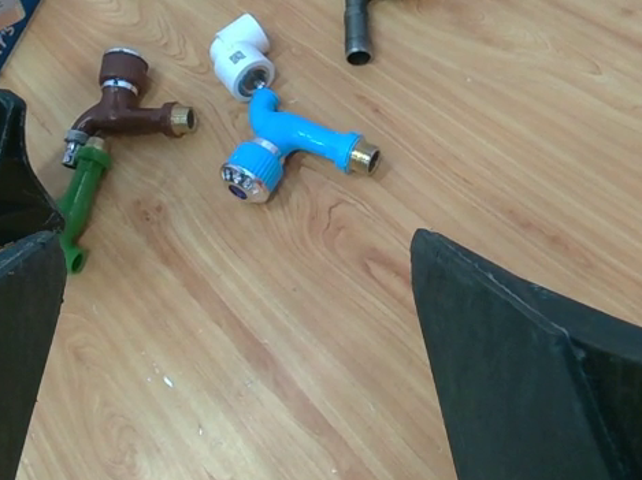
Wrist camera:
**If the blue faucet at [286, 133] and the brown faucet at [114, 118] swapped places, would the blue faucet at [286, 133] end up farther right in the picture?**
no

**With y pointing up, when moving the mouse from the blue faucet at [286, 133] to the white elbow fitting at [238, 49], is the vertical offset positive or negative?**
positive

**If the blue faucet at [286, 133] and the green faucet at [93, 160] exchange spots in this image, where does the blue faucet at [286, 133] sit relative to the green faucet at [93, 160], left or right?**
left

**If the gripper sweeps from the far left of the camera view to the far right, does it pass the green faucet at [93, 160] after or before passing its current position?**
before

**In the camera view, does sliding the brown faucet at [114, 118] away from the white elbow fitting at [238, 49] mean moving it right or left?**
left

